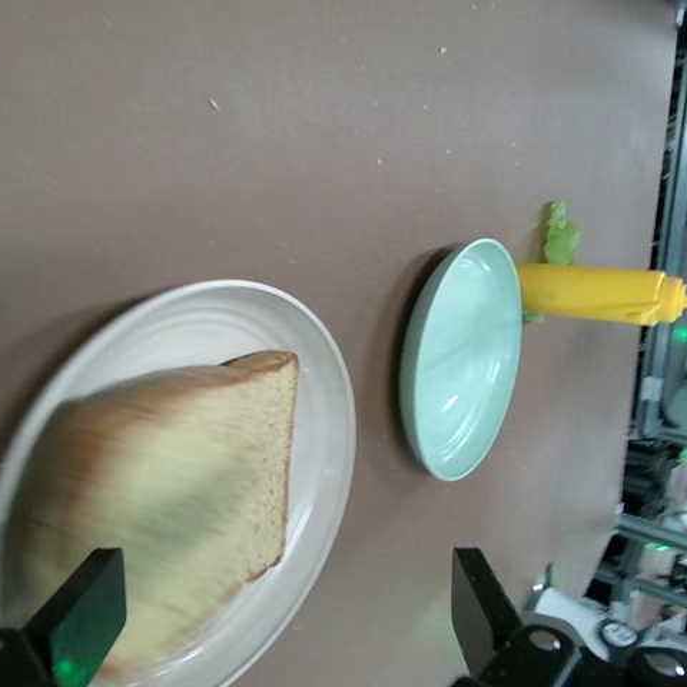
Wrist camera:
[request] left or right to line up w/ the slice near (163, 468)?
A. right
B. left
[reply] B
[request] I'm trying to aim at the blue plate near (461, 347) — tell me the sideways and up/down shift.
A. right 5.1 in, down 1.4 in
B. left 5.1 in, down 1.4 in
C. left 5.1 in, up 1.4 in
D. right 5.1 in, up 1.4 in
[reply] D
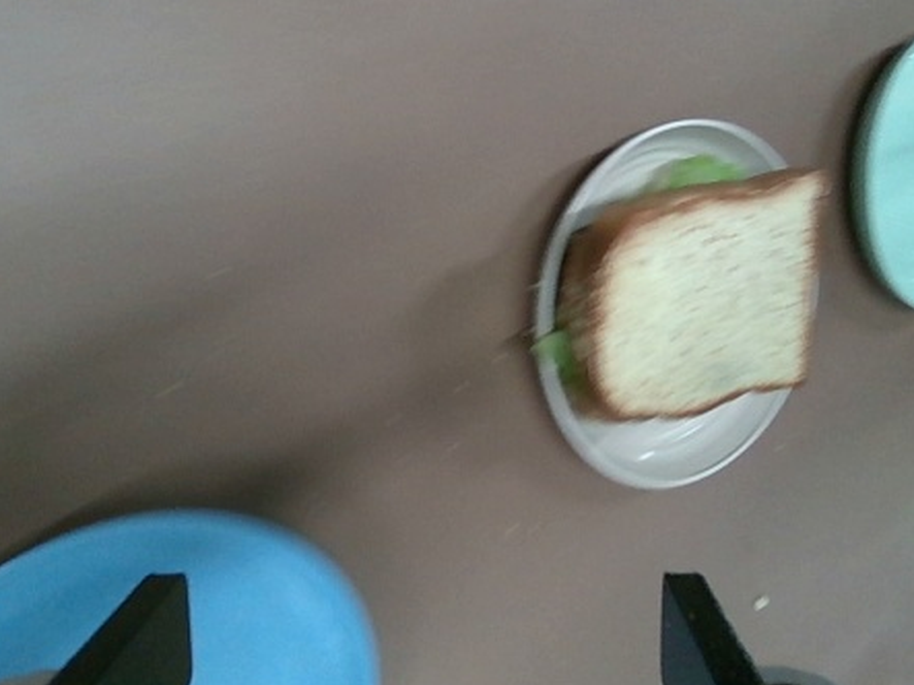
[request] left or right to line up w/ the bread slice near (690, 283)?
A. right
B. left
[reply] A
